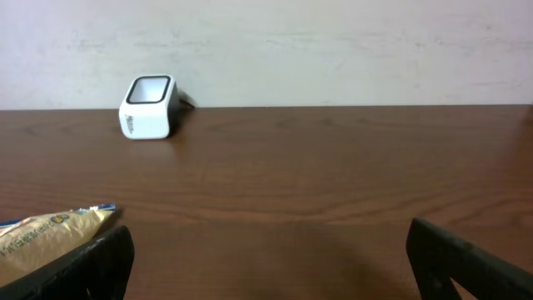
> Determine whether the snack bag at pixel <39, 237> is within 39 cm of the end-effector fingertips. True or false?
True.
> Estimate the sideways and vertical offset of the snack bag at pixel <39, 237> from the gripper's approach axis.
Left 21.3 cm and down 11.0 cm.
